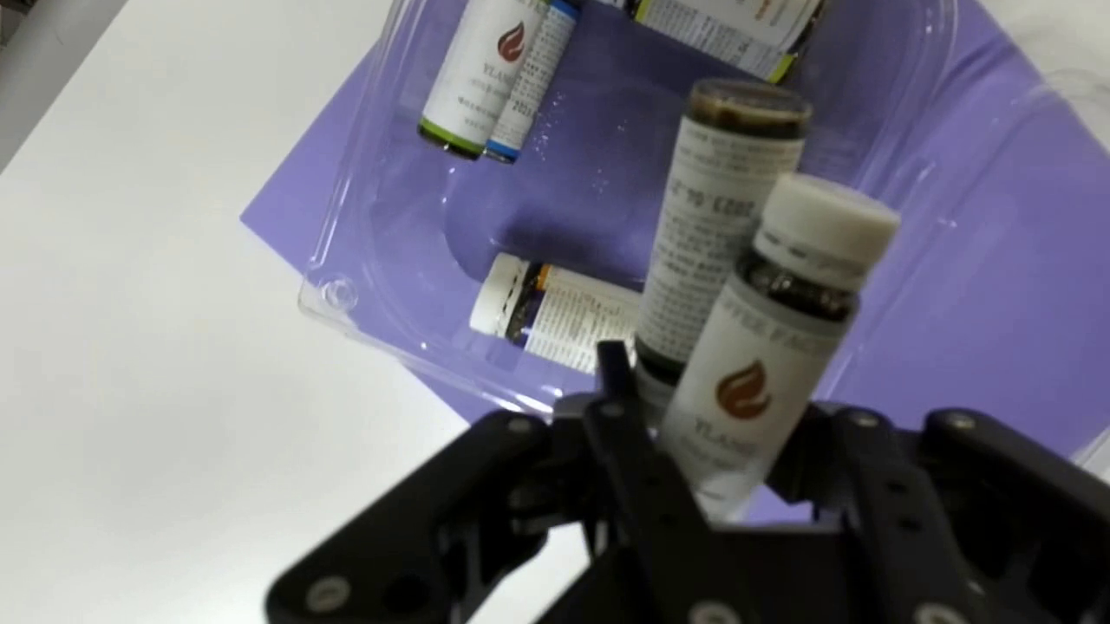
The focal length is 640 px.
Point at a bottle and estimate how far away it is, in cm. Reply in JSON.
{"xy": [787, 302], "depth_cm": 11.0}
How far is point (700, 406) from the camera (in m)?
0.124
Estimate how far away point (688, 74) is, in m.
0.246
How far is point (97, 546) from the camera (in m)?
0.328
